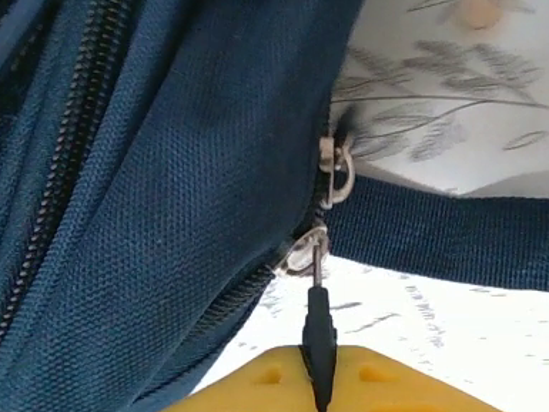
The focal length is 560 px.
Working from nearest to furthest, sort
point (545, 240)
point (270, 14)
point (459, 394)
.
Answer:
point (459, 394) < point (270, 14) < point (545, 240)

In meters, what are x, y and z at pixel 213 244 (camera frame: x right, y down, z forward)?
(-0.009, 0.006, 0.088)

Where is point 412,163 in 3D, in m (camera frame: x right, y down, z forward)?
(0.040, -0.012, 0.156)

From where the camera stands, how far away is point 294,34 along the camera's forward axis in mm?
94

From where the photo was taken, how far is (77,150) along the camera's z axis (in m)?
0.091

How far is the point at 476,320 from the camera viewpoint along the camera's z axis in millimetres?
155

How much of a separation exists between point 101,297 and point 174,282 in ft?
0.035

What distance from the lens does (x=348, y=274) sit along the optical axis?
0.540 feet

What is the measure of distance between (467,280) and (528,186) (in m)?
0.031

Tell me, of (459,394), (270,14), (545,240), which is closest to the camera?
(459,394)

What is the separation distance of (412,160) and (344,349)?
0.081 metres

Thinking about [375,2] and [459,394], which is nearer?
[459,394]

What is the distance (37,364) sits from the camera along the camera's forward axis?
8.8cm

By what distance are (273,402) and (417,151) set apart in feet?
0.327

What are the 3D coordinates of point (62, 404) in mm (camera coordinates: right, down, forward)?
(-32, 30, 89)

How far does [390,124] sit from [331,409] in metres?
0.102

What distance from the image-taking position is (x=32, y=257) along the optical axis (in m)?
0.091

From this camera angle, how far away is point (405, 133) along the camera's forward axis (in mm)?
156

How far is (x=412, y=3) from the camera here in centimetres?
15.3

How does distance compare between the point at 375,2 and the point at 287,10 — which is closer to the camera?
the point at 287,10

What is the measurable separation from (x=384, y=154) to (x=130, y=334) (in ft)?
0.315

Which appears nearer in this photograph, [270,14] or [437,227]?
[270,14]

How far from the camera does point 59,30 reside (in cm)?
9.0
